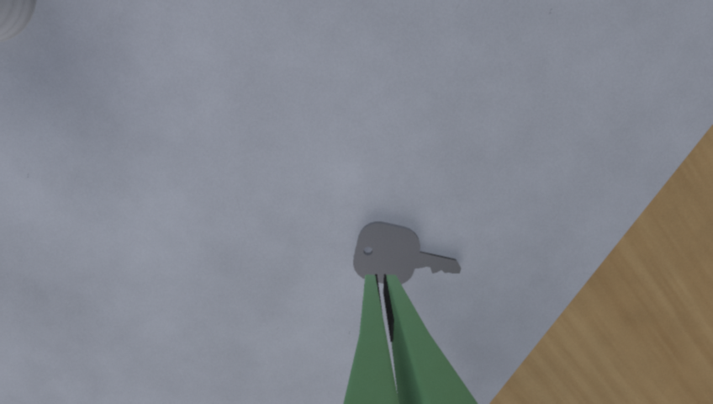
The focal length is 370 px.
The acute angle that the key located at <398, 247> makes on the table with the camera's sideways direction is 13 deg.
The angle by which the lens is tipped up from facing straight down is 16 deg.
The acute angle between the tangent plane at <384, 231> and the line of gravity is 90 deg.
